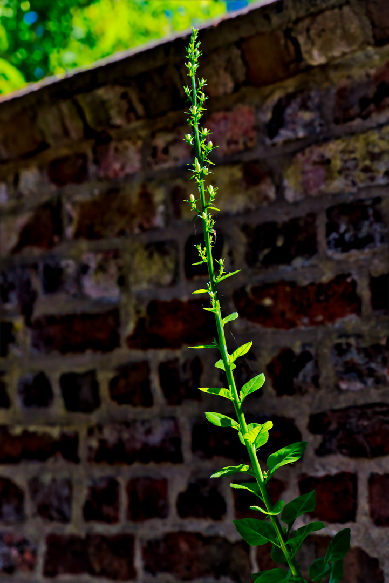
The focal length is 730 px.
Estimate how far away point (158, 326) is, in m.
1.337
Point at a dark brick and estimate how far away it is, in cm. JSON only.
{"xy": [299, 303], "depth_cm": 120.5}
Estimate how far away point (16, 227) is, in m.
1.521
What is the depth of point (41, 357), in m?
1.456
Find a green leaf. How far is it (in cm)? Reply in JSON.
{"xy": [256, 531], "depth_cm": 84.0}
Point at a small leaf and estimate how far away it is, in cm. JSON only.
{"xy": [298, 508], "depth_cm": 85.2}
